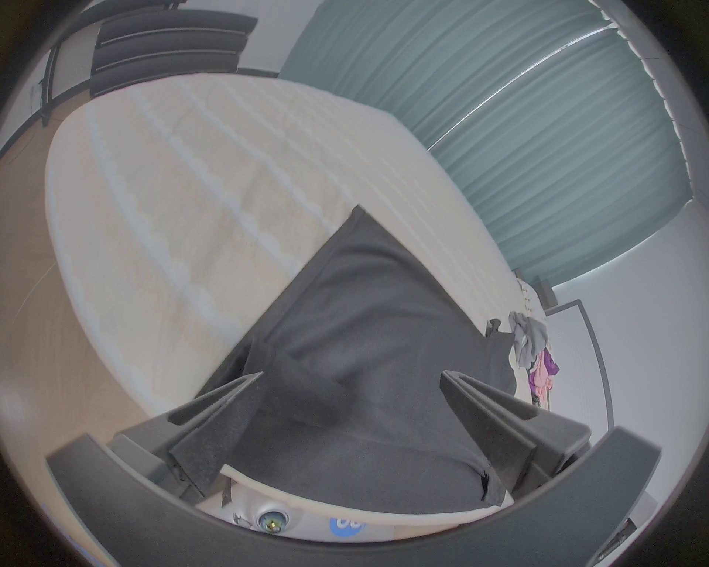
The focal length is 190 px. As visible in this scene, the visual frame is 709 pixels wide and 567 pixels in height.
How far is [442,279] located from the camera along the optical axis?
34.5cm

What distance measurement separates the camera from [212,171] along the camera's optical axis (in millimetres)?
151

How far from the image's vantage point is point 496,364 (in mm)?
366

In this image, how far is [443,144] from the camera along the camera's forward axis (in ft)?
3.867

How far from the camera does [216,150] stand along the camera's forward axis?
0.161 meters

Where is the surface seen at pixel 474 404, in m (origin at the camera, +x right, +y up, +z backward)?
(0.048, -0.049, -0.061)

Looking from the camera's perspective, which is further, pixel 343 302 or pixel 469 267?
pixel 469 267

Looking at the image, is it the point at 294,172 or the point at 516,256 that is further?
the point at 516,256

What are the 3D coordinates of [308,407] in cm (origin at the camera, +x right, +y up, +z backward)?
(-3.5, -9.5, -13.0)

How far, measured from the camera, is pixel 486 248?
789mm

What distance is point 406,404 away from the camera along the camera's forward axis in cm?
18.4

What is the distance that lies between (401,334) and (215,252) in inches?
8.13

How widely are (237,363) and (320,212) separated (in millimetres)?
182

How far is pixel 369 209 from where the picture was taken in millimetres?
287

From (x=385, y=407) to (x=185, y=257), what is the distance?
22.1 cm

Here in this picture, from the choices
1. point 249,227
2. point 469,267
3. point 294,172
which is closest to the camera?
point 249,227

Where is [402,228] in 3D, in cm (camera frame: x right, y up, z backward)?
(8.5, 9.7, -32.7)

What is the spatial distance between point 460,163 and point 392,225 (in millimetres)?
1434

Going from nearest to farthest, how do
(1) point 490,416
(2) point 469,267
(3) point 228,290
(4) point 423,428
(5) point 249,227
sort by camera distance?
(1) point 490,416 < (3) point 228,290 < (5) point 249,227 < (4) point 423,428 < (2) point 469,267

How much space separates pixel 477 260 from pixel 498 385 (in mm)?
399

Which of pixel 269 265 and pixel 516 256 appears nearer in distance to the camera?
pixel 269 265

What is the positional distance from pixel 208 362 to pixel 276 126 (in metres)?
0.336

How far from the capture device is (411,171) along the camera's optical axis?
0.530m
